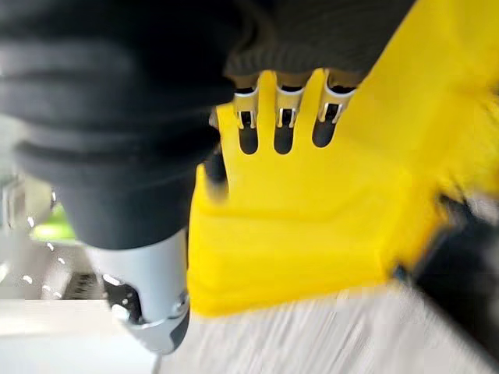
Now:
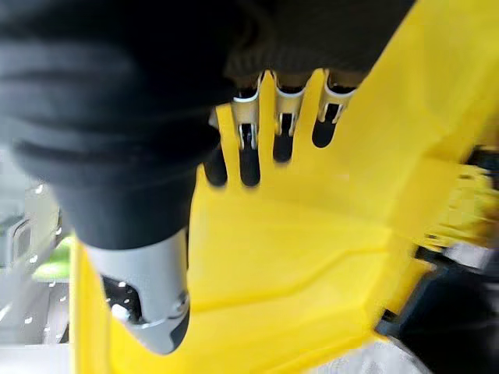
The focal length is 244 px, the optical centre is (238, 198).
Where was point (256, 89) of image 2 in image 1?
on the gripper
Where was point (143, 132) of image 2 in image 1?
on the gripper
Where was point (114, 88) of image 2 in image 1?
on the gripper
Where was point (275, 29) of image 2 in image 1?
on the gripper
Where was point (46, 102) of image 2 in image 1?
on the gripper
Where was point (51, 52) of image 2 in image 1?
on the gripper
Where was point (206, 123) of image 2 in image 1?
on the gripper
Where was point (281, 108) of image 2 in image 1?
on the gripper
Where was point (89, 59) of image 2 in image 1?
on the gripper
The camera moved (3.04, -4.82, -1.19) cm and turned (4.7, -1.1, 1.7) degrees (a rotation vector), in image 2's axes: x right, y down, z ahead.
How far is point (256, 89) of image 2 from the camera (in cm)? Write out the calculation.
Match in image 1: it moves with the camera, so can't triangulate
Depth ≈ 11.5 cm
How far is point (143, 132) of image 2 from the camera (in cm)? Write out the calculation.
Match in image 1: it moves with the camera, so can't triangulate
Depth ≈ 5.1 cm
